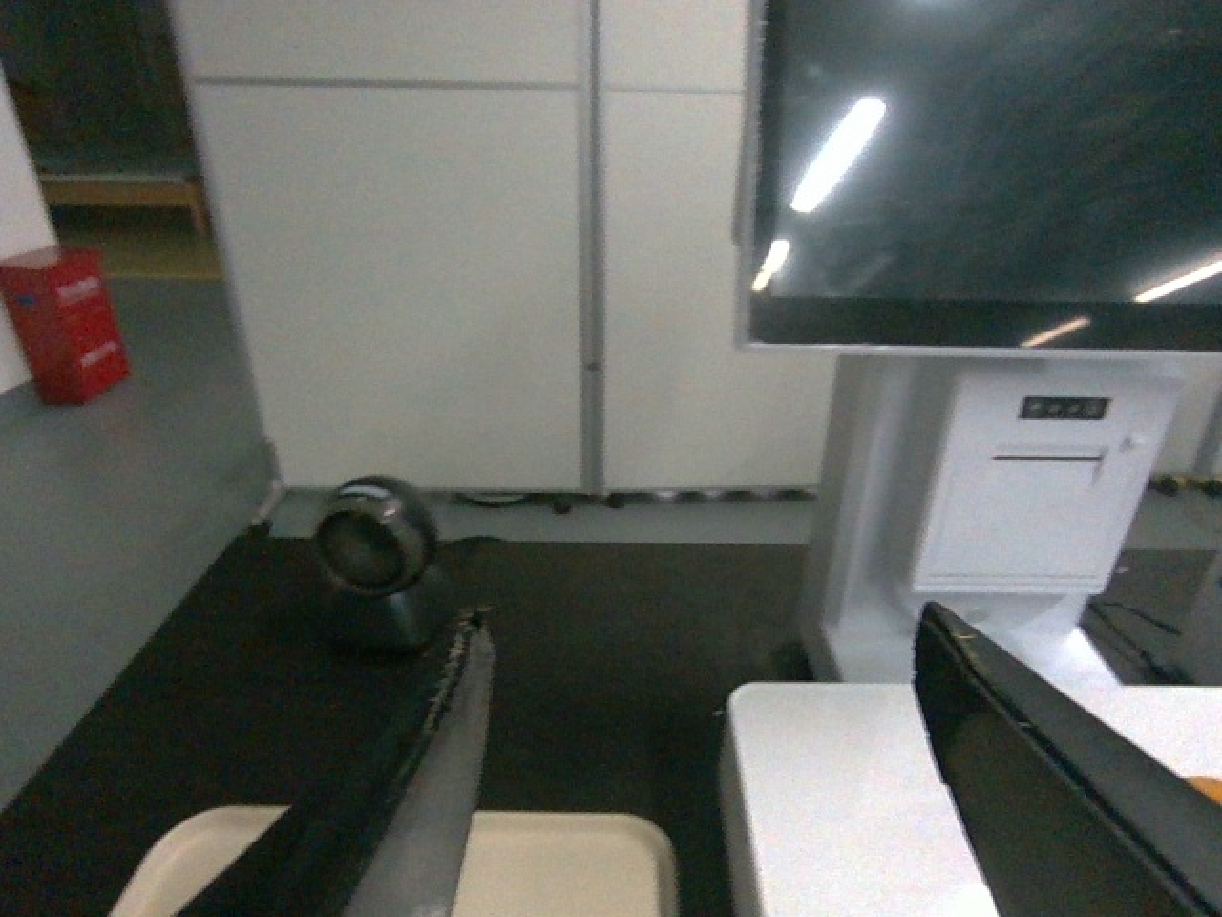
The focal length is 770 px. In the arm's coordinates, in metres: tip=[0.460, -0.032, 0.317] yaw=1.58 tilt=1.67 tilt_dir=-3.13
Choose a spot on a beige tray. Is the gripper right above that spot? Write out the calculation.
Beige tray: at (537, 864)
Going straight down, the gripper lands: below the image
Gap right in the image ≈ -0.046 m
Gap up in the image ≈ 0.223 m
Image right, in the arm's axes = (cos(yaw), sin(yaw)) = (cos(1.58), sin(1.58)) = (-0.009, 1.000)
Image up, in the arm's axes = (-sin(yaw), cos(yaw)) = (-1.000, -0.009)
Move = gap right * image right + gap up * image up = -0.046 * (-0.009, 1.000) + 0.223 * (-1.000, -0.009) = (-0.223, -0.048) m
New position = tip + move = (0.460, -0.032) + (-0.223, -0.048) = (0.237, -0.080) m
Length of the move = sqrt((-0.223)^2 + (-0.048)^2) = 0.228 m
Lined up (within 0.02 m)? 0.228 >= 0.02, so no
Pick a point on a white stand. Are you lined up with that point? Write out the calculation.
White stand: at (982, 511)
Going straight down, the gripper lands: below the image
Gap right in the image ≈ 0.204 m
Gap up in the image ≈ 0.312 m
Image right, in the arm's axes = (cos(yaw), sin(yaw)) = (cos(1.58), sin(1.58)) = (-0.009, 1.000)
Image up, in the arm's axes = (-sin(yaw), cos(yaw)) = (-1.000, -0.009)
Move = gap right * image right + gap up * image up = 0.204 * (-0.009, 1.000) + 0.312 * (-1.000, -0.009) = (-0.314, 0.201) m
New position = tip + move = (0.460, -0.032) + (-0.314, 0.201) = (0.146, 0.169) m
Length of the move = sqrt((-0.314)^2 + 0.201^2) = 0.373 m
Lined up (within 0.02 m)? 0.373 >= 0.02, so no
